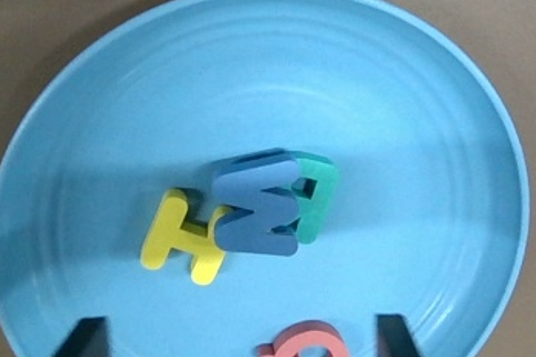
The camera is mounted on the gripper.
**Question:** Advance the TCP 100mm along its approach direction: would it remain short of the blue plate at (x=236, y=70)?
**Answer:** no

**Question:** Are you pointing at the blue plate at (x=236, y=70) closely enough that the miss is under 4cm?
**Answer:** no

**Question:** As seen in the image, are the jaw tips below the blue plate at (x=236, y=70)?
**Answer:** yes

